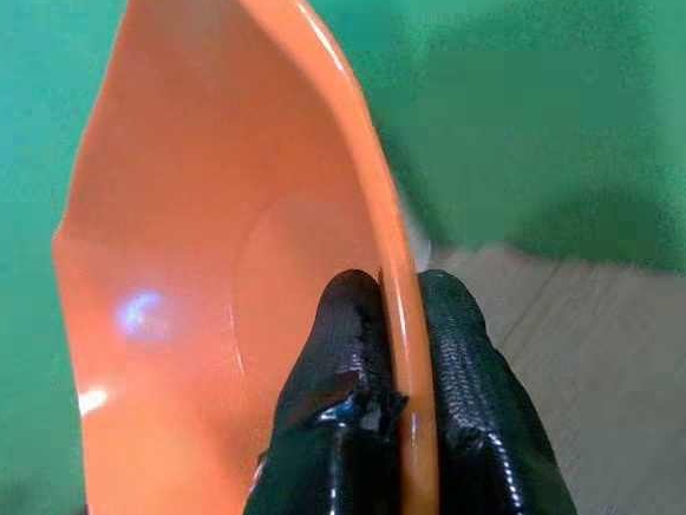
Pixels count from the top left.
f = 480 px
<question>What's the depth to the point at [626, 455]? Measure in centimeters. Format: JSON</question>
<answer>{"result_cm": 23.1}</answer>
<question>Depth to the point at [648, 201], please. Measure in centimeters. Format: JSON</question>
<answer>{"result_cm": 25.9}</answer>
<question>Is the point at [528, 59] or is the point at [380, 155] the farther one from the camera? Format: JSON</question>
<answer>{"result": "point at [528, 59]"}</answer>
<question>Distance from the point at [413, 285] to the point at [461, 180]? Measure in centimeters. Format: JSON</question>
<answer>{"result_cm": 30.1}</answer>
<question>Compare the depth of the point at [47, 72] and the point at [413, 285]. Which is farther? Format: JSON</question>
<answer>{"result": "point at [47, 72]"}</answer>
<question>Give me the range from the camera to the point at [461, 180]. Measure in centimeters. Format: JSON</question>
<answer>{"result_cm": 35.3}</answer>
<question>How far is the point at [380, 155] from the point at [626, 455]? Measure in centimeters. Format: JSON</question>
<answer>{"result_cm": 23.6}</answer>
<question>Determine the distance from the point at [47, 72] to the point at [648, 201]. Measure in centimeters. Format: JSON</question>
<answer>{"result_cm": 40.6}</answer>
